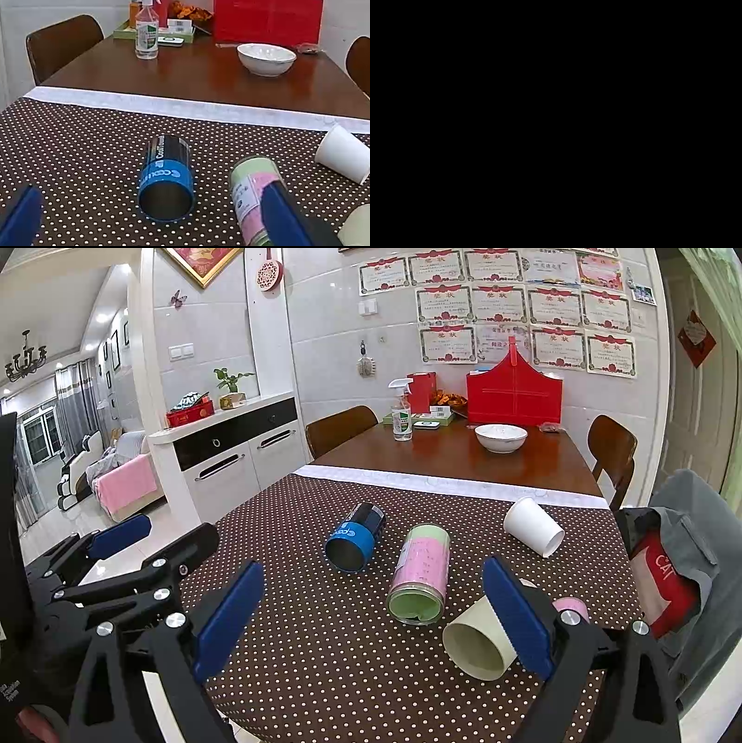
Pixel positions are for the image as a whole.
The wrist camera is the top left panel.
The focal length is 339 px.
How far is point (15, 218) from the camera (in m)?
0.093
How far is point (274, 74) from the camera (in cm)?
86.8
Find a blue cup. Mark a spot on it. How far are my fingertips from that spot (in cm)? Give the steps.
Where the fingertips would meet: at (148, 187), depth ≈ 13.1 cm
Blue cup: at (166, 186), depth ≈ 37.8 cm
Ahead = object depth - fingertip depth = 37.8 - 13.1 = 24.7 cm
Right of the fingertips ≈ 2.0 cm
Down from the fingertips ≈ 6.4 cm
Straight-line distance = √(ahead² + right² + down²) = √(24.7² + 2.0² + 6.4²) = 25.6 cm
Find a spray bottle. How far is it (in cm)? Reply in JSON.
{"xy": [148, 24], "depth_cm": 96.5}
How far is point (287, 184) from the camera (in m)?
0.459
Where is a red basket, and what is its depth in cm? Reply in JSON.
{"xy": [268, 9], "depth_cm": 115.6}
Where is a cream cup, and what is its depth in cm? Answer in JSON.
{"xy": [369, 229], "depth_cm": 27.3}
